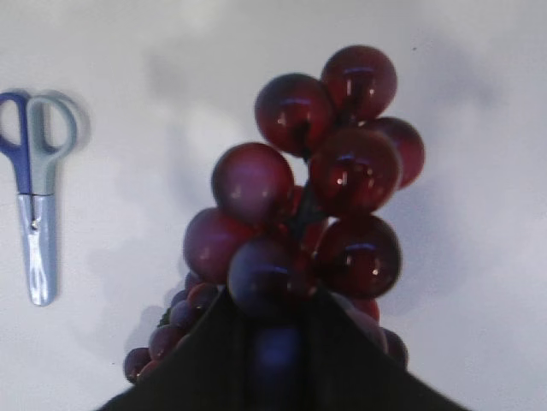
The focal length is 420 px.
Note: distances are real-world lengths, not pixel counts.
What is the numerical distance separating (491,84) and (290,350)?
0.597ft

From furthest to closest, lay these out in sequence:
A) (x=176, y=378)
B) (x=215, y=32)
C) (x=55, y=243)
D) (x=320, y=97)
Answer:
(x=55, y=243) → (x=215, y=32) → (x=320, y=97) → (x=176, y=378)

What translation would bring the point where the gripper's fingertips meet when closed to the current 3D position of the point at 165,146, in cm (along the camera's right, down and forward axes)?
(-5.9, -4.8, 10.7)

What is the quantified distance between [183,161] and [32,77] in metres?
0.09

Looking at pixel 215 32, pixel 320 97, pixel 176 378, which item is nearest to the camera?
pixel 176 378

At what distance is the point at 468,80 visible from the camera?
0.690 feet

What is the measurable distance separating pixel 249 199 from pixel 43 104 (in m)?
0.18

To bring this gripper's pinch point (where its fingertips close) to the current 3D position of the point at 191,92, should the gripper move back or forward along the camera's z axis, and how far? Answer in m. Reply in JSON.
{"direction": "forward", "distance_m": 0.100}

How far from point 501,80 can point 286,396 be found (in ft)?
0.62

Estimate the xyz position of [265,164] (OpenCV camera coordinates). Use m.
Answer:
(-0.002, -0.006, 0.095)

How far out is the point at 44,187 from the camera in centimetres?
23.2

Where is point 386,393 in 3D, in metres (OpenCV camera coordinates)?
(0.017, 0.030, 0.063)

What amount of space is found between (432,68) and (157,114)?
14.4 centimetres

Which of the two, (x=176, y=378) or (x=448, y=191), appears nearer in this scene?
(x=176, y=378)

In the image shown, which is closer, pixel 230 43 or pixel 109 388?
pixel 230 43

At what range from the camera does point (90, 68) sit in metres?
0.22

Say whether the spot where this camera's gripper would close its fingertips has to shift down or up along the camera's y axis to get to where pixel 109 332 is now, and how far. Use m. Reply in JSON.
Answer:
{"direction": "down", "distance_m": 0.061}

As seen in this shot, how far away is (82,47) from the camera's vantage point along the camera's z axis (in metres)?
0.22

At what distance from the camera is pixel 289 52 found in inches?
8.41

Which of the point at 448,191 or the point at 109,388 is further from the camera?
the point at 109,388

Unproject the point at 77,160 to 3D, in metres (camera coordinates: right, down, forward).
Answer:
(-0.109, -0.016, 0.234)

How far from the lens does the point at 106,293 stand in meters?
0.25

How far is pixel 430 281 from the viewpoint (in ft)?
0.76

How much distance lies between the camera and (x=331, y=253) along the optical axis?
0.311 feet

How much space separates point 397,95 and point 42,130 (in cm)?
18.9

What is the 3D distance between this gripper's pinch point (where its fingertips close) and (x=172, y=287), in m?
0.14

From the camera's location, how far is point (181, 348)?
7.8cm
